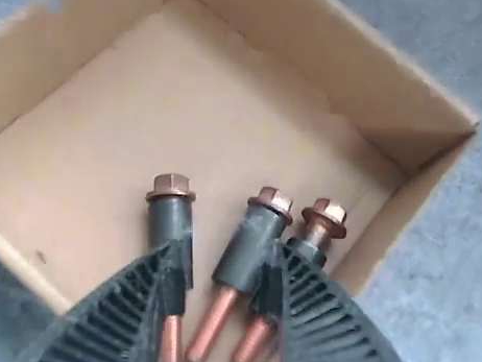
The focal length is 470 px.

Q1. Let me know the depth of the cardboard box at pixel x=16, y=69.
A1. Approximately 182 millimeters.

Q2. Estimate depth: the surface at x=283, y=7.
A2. Approximately 202 millimeters.

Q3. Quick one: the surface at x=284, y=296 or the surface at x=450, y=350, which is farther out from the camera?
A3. The surface at x=450, y=350.

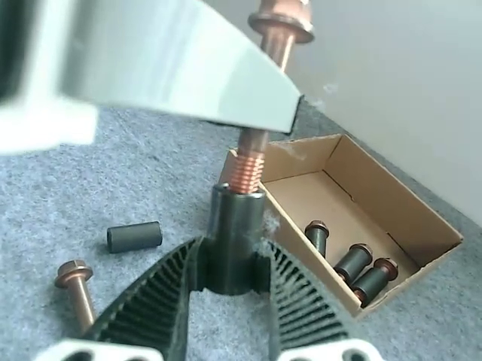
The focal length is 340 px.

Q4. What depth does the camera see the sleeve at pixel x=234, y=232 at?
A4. Approximately 106 millimeters.

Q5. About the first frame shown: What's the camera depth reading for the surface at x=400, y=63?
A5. Approximately 183 millimeters.

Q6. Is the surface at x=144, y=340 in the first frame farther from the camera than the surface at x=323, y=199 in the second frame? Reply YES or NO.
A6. NO.

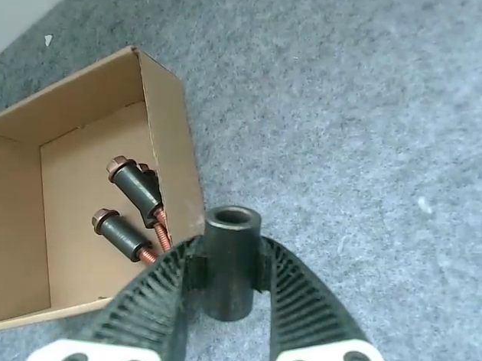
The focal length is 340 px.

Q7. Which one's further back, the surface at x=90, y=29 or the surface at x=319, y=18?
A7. The surface at x=90, y=29.

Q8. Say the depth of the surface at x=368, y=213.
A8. Approximately 192 millimeters.

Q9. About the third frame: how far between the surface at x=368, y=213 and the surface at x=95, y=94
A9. Approximately 203 millimeters.

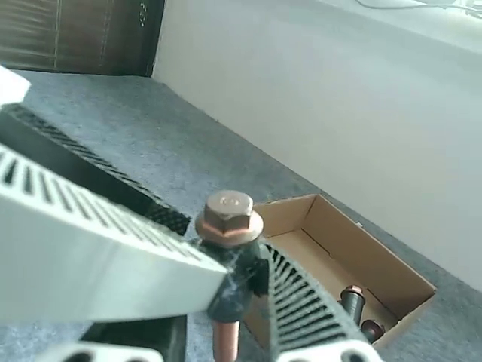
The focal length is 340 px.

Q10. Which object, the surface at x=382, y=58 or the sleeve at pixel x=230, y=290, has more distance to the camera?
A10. The surface at x=382, y=58.

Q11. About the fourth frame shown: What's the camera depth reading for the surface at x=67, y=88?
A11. Approximately 561 millimeters.

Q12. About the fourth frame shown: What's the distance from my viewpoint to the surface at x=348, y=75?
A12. Approximately 475 millimeters.

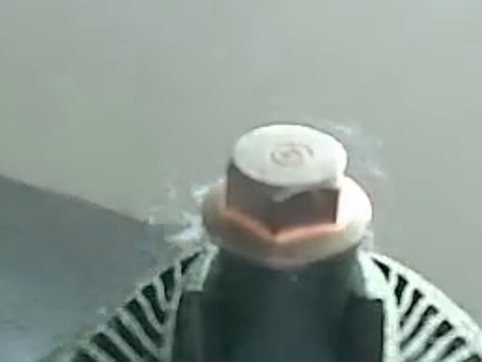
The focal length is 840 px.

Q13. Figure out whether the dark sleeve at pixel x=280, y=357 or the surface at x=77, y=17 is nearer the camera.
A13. The dark sleeve at pixel x=280, y=357.

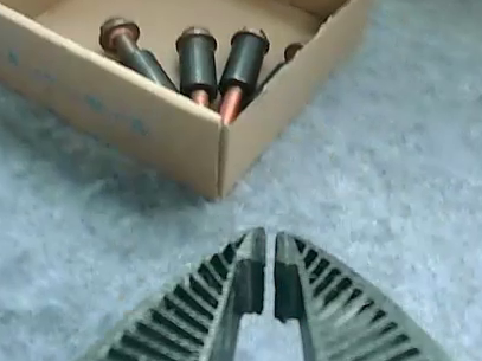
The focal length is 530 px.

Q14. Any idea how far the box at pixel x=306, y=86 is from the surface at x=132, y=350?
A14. Approximately 185 millimeters.

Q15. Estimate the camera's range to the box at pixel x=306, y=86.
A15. Approximately 253 millimeters.

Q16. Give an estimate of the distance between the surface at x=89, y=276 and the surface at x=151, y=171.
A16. Approximately 52 millimeters.

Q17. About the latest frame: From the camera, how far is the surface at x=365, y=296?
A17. Approximately 101 millimeters.

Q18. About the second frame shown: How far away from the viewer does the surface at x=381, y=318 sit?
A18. Approximately 262 millimeters.

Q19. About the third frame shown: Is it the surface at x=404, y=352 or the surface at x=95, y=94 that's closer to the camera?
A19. The surface at x=404, y=352.

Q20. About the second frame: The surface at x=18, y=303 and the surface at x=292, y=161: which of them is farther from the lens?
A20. The surface at x=292, y=161.

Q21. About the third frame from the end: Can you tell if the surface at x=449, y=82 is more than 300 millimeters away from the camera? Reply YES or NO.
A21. YES.

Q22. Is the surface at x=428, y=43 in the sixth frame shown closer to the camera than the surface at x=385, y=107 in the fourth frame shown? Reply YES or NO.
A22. YES.

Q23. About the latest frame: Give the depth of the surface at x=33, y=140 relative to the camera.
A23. Approximately 244 millimeters.

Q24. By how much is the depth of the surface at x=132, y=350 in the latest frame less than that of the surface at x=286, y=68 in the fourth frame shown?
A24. 444 millimeters.

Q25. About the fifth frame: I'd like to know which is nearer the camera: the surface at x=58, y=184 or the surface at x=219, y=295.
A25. The surface at x=219, y=295.

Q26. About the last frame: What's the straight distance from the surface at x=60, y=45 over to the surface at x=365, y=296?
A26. Approximately 159 millimeters.

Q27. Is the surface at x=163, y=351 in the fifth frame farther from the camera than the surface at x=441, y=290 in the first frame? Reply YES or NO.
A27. NO.

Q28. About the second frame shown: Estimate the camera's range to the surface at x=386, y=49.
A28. Approximately 436 millimeters.

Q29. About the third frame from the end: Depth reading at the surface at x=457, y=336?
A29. Approximately 332 millimeters.

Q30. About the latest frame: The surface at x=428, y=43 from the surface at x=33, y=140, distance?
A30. Approximately 221 millimeters.

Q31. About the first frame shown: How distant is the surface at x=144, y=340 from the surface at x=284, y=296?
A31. Approximately 31 millimeters.

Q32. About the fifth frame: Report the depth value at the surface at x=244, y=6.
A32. Approximately 536 millimeters.

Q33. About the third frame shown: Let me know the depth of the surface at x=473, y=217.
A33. Approximately 172 millimeters.

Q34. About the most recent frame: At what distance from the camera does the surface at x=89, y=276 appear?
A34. Approximately 206 millimeters.

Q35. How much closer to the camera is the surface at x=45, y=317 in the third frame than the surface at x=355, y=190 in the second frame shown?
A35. 149 millimeters.

